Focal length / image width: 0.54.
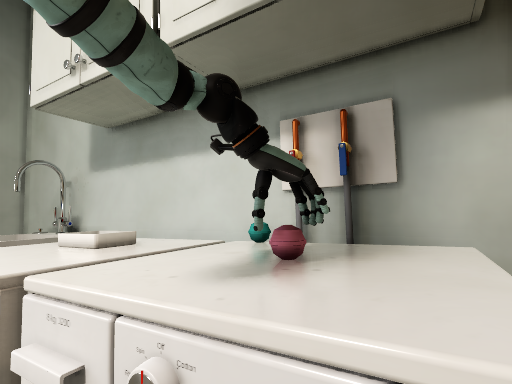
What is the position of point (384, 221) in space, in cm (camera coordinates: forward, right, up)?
(73.5, 33.1, -7.6)

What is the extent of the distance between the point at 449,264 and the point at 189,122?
3.116 feet

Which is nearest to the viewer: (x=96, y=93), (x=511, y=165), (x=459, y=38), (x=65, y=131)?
(x=511, y=165)

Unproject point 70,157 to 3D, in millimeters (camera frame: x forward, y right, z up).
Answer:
(1532, -997, 185)

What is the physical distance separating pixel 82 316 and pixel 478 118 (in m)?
0.834

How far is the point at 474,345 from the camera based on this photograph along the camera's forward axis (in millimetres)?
168

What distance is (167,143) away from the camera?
1.158 metres

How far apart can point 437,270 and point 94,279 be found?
456 millimetres

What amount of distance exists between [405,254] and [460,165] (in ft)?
0.988

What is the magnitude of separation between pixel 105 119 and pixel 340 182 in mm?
1040

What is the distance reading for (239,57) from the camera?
30.76 inches

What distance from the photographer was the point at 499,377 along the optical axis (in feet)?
0.475

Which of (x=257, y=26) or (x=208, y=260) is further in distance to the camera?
(x=257, y=26)

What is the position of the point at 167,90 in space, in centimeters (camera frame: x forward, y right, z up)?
(38.3, -11.9, 13.6)

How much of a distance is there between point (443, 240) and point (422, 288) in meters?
0.462

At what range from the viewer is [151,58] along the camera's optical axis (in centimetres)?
34.4

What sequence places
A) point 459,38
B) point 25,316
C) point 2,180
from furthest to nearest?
1. point 2,180
2. point 459,38
3. point 25,316

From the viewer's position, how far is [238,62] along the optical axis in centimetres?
80.7

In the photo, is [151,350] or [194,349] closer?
[194,349]

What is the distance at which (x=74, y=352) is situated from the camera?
1.098 feet

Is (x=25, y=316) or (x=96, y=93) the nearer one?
(x=25, y=316)

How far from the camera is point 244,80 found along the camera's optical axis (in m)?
0.916

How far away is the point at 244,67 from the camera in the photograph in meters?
0.835
